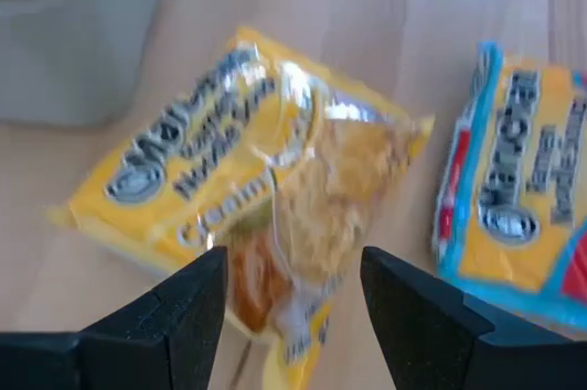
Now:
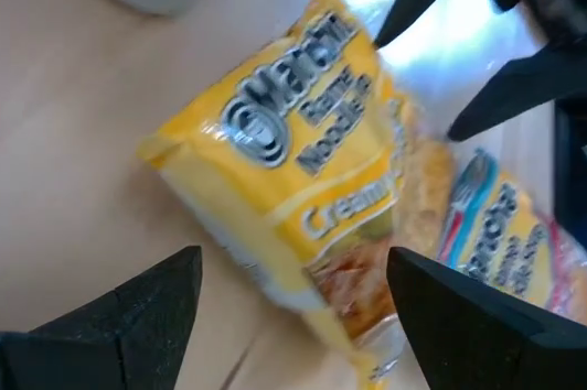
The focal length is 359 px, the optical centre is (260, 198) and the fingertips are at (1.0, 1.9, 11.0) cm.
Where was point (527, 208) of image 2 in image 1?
[563, 84]
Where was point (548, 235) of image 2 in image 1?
out of view
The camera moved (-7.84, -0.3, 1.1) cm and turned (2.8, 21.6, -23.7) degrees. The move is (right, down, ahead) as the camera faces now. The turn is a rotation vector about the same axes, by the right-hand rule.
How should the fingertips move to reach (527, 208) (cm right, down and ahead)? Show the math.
Same point in image 1: (563, 84)
Lens distortion: small
With the camera's turn undone = (563, 84) rotated by (-2.8, -21.6, 23.7) degrees = (394, 203)
Shift in x = 394 - 527 = -133 px
Pixels from centre = 394 - 260 = 134 px
Depth = (focal length * move right - pixels from centre * move ahead) / shift = (359 * (-7.84) - 134 * 1.1) / (-133) = (-2814.56 - 147.4) / (-133) = -2961.96 / (-133) = 22.3 cm
Right of the camera ≈ 16.9 cm
Down from the camera ≈ 0.7 cm
Offset = (right, down, depth) - fingertips = (16.9, 0.7, 22.3) - (1.0, 1.9, 11.0) = (15.9, -1.2, 11.3) cm
Would closing now pinch that exact spot? no
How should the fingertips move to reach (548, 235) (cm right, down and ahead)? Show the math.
Same point in image 1: out of view, so can't triangulate
Depth by eye ≈ 21.1 cm
Right of the camera ≈ 17.2 cm
Down from the camera ≈ 2.2 cm
Offset = (right, down, depth) - fingertips = (17.2, 2.2, 21.1) - (1.0, 1.9, 11.0) = (16.2, 0.3, 10.1) cm
Would closing now pinch that exact spot? no
